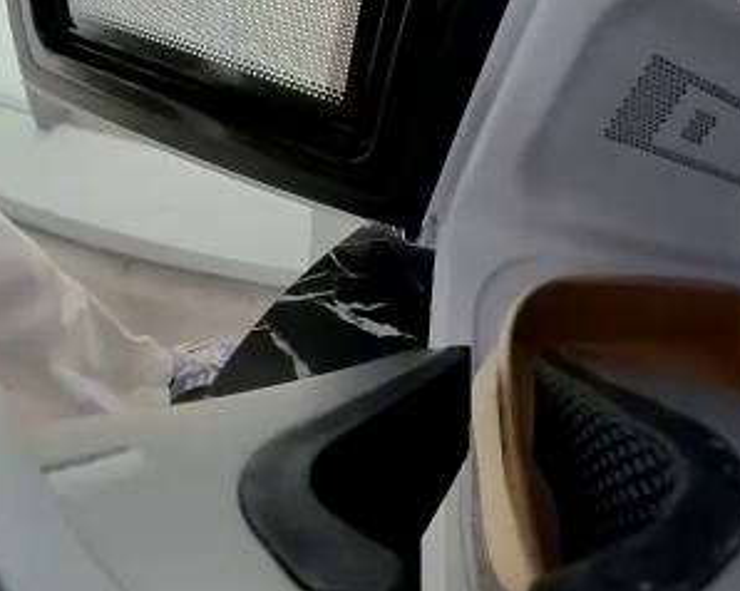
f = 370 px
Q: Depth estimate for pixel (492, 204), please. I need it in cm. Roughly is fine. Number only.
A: 21
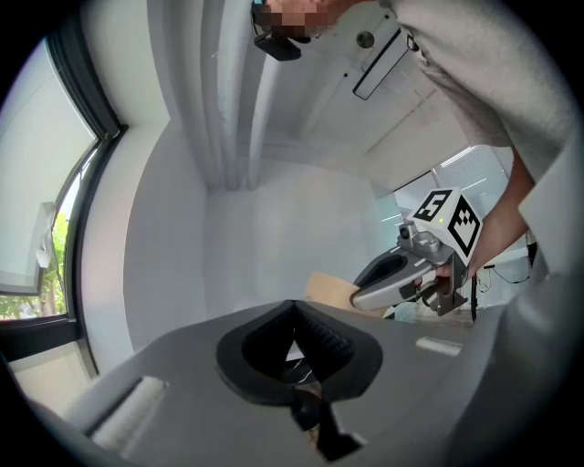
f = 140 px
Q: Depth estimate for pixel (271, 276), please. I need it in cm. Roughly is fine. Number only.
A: 132
